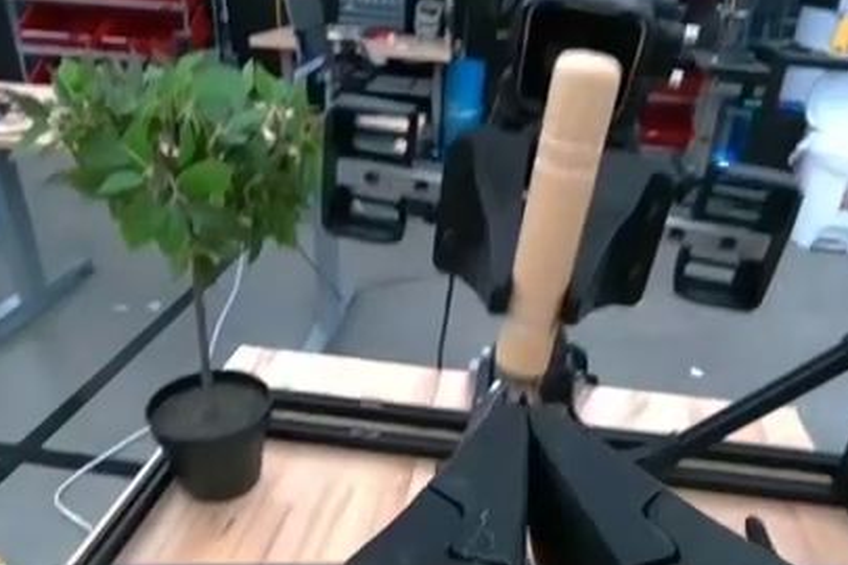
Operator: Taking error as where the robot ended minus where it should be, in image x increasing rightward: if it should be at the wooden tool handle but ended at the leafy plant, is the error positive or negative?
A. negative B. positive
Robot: A
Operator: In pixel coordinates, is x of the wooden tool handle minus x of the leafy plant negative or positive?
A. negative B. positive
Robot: B
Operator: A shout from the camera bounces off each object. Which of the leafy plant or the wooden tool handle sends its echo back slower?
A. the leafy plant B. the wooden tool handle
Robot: A
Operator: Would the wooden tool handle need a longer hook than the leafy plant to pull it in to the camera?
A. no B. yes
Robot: A
